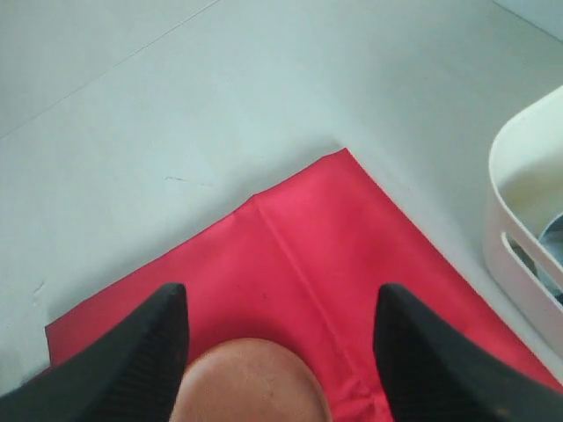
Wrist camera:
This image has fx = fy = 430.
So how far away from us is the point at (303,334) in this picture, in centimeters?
38.2 cm
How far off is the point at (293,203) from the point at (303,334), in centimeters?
12.8 cm
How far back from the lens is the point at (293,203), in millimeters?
441 mm
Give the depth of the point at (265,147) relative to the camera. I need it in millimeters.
510 mm
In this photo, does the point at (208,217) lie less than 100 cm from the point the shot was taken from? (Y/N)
Y
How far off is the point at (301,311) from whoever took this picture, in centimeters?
39.2 cm
